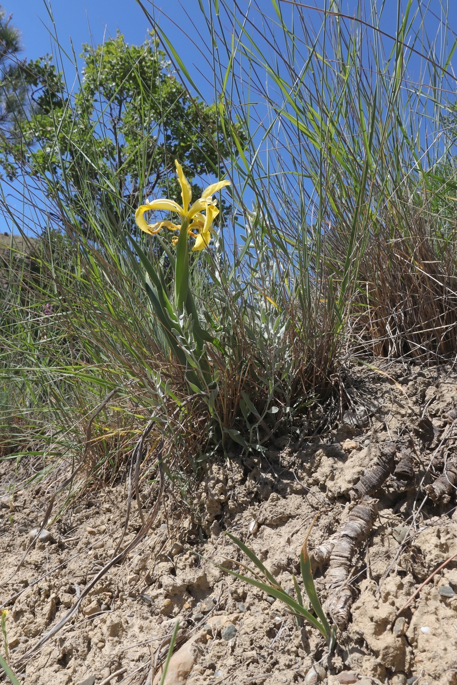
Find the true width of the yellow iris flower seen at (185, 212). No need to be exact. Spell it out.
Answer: eight centimetres
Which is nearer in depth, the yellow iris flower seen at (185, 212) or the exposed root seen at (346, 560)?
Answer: the exposed root
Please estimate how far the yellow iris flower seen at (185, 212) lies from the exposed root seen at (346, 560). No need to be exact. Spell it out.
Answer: thirty-one centimetres
